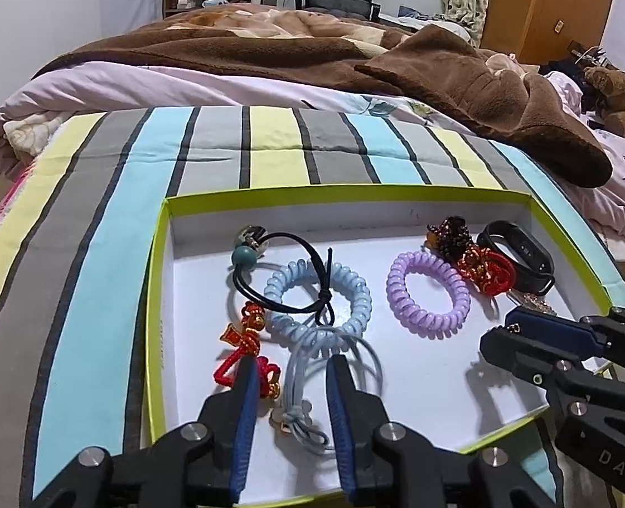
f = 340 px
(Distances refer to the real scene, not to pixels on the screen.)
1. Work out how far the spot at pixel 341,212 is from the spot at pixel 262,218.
approx. 4.9cm
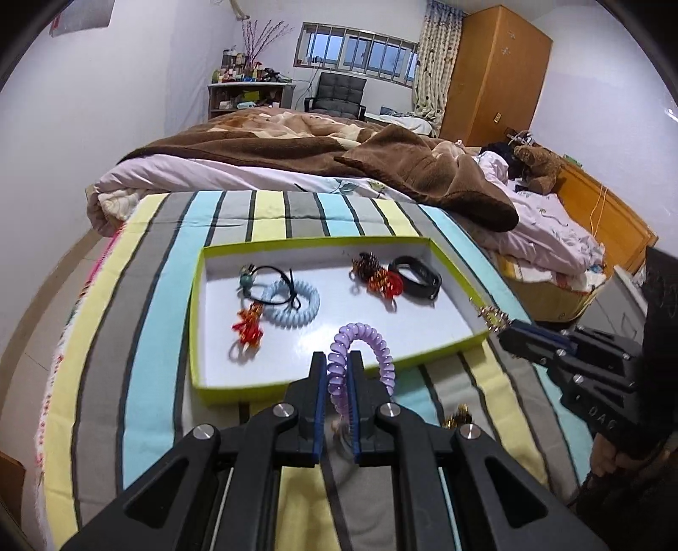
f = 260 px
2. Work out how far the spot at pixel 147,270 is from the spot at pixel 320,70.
approx. 268.5cm
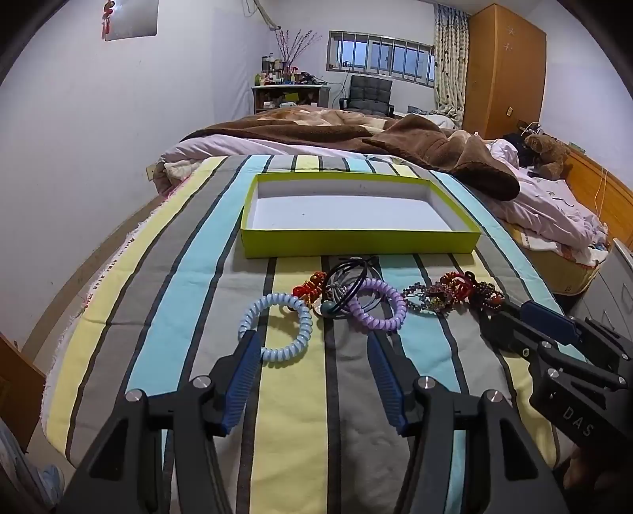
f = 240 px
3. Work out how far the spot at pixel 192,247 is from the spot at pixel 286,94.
approx. 265.2cm
